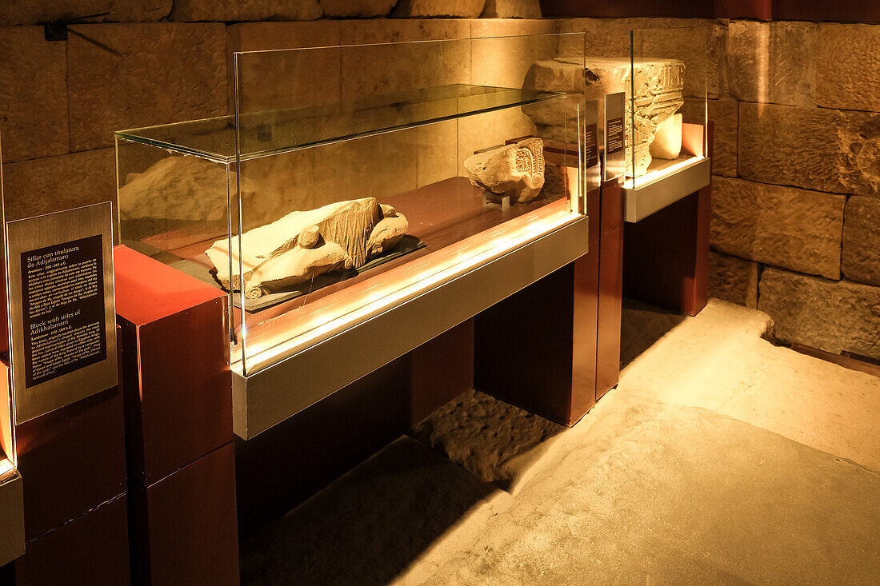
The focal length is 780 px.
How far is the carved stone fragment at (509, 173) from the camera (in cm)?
277.7
